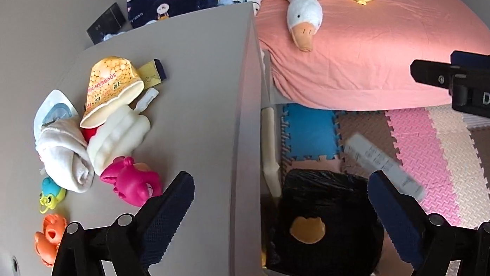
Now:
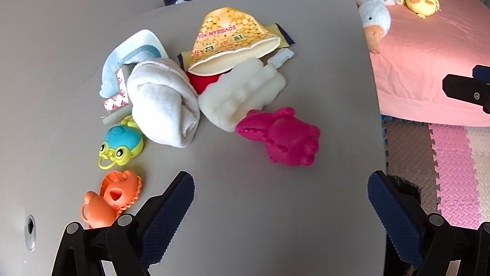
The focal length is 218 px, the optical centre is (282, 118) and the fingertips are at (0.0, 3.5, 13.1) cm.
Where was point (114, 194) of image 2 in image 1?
[51, 233]
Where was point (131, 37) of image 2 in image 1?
[47, 98]
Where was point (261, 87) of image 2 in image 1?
[123, 136]
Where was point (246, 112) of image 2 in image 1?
[111, 161]
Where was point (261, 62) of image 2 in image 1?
[129, 108]
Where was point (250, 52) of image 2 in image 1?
[119, 101]
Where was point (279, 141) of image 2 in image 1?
[120, 189]
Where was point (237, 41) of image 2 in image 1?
[115, 89]
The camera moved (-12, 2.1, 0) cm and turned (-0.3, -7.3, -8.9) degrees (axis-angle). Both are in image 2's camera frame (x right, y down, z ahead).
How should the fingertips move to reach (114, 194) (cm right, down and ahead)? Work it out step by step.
In image 1: (51, 233)
Lens distortion: too large to triangulate
Depth ≈ 14.4 cm
Right of the camera ≈ -15.2 cm
Down from the camera ≈ 6.9 cm
From the fingertips = (right, down, depth) - fingertips = (-15.2, 6.9, 14.4) - (0.0, 3.5, 13.1) = (-15.2, 3.4, 1.3) cm
Between the fingers? no
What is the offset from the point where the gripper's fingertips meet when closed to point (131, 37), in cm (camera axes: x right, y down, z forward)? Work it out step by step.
In image 1: (47, 98)
Lens distortion: too large to triangulate
Depth ≈ 20.9 cm
Right of the camera ≈ -18.8 cm
Down from the camera ≈ -10.1 cm
From the fingertips = (right, down, depth) - fingertips = (-18.8, -10.1, 20.9) - (0.0, 3.5, 13.1) = (-18.8, -13.6, 7.8) cm
Between the fingers? no
